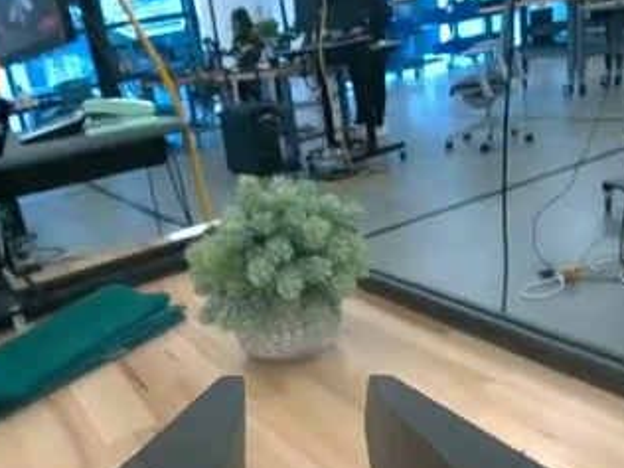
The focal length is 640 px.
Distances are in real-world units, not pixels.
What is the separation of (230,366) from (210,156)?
15.421 ft

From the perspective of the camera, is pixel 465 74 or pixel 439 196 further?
pixel 465 74

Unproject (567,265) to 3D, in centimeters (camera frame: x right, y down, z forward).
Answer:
(106.9, 14.0, 280.6)

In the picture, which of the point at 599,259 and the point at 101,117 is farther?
the point at 599,259

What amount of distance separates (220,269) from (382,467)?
1.292 ft

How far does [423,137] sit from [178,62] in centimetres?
202.3

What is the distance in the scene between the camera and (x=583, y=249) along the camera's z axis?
294.3cm

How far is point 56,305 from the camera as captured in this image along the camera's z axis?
71.6 centimetres

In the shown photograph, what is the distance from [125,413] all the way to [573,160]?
167.90 inches

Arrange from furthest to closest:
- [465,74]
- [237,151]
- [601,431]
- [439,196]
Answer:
1. [465,74]
2. [237,151]
3. [439,196]
4. [601,431]

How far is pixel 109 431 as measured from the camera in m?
0.460

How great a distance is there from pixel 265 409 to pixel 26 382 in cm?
21.6

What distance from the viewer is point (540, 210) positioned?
3.521 m

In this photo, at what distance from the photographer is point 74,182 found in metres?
0.958

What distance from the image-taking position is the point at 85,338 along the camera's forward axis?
0.592m

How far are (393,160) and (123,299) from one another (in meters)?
4.462

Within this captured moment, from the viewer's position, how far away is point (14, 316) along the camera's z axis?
2.207 feet

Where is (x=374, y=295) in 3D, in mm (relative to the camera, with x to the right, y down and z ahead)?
(59, 61, 639)

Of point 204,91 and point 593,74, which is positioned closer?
point 204,91

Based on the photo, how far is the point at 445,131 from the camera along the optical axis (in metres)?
5.380

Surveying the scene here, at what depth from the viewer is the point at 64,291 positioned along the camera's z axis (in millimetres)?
744

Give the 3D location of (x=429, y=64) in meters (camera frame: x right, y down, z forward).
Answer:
(0.912, -1.334, 5.323)

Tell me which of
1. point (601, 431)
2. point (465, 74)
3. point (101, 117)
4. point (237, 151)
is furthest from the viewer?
point (465, 74)
